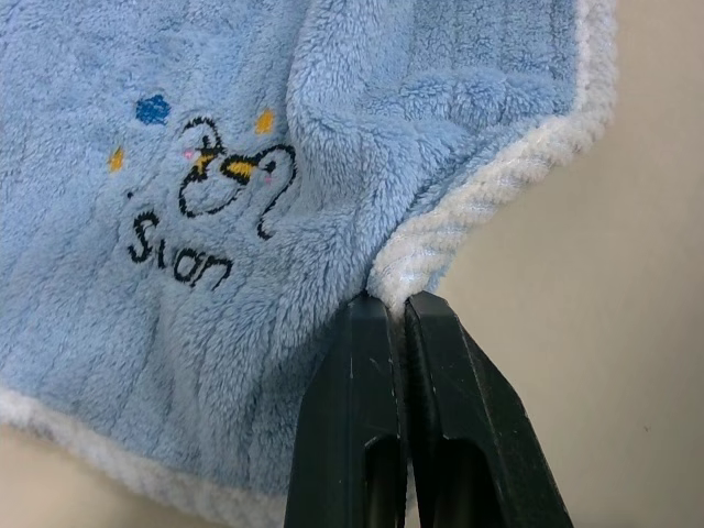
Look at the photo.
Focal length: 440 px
Where along the depth axis is point x=188, y=94, counting from the camera? 12.5cm
Could you check if point x=649, y=297 is closer to the camera than 6cm? Write 1 for yes and 0 for no. 0
State how much farther from the camera point x=59, y=427 is than point x=404, y=492. 4.1cm
